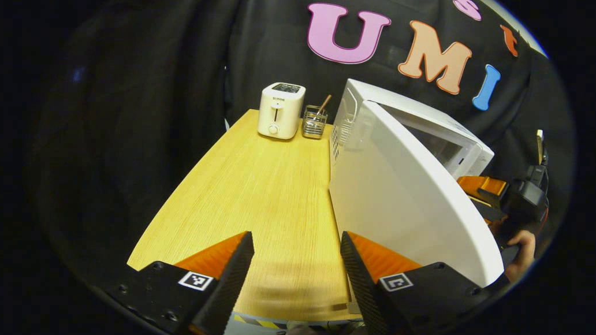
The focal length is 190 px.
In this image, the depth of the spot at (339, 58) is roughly 23 inches.
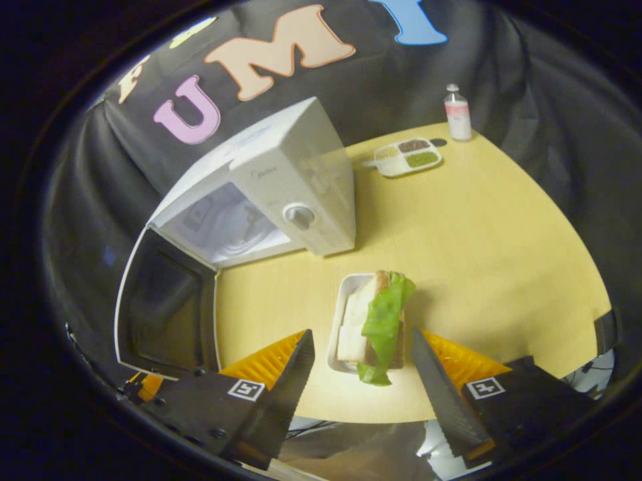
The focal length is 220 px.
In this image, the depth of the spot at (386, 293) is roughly 7 inches.
